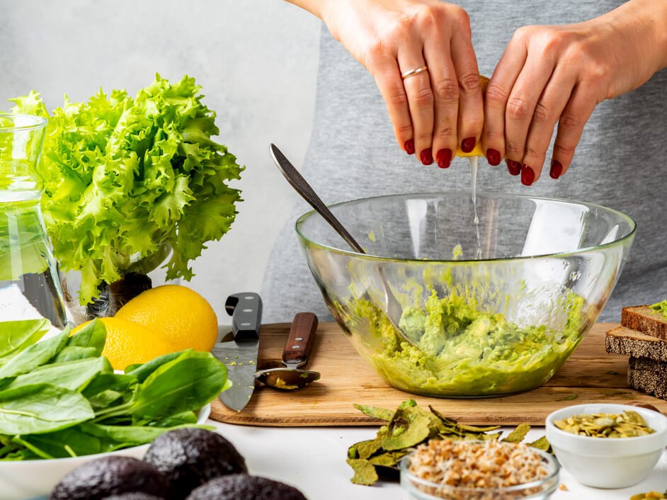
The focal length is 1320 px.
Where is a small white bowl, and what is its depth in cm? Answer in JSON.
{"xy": [608, 451], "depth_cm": 72.0}
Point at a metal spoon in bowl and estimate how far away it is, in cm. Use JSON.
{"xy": [337, 226], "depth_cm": 92.8}
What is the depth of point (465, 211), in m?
1.015
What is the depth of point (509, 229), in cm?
101.4
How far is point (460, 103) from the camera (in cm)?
91.8
